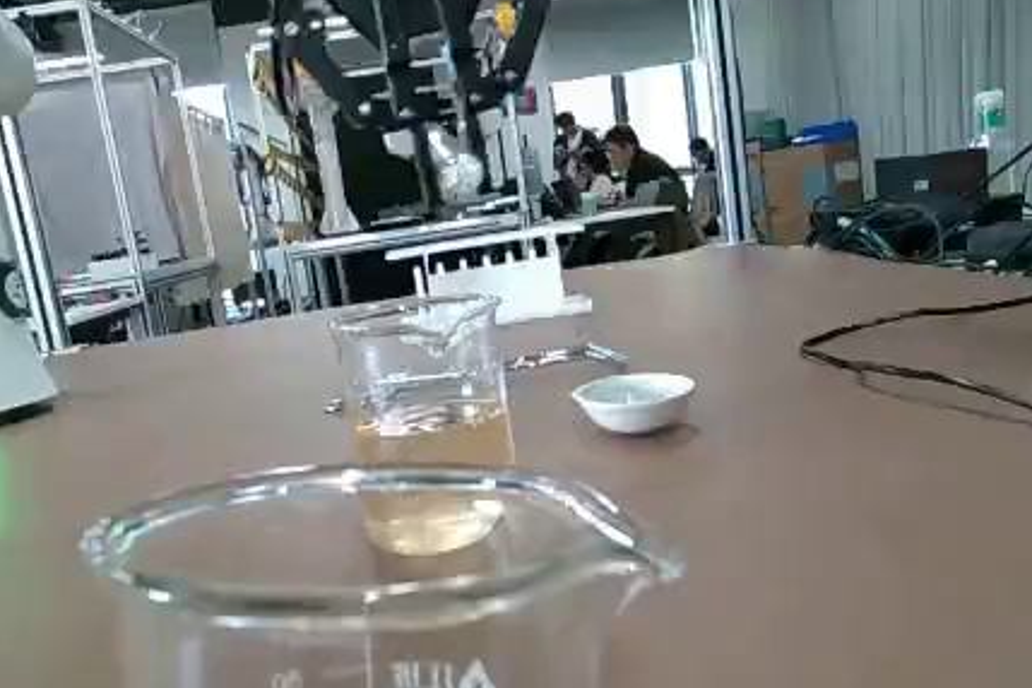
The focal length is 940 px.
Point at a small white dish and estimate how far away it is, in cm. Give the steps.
Pixel: (631, 402)
Edges: (580, 404), (686, 404)
Span in pixels = 686 - 580 = 106 px
Real span ≈ 5.7 cm
Distance = focal length * real span / span in pixels = 940 * 5.7 / 106 = 50.5 cm
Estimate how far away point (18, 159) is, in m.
1.503
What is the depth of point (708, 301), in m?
0.981
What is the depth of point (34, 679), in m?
0.330
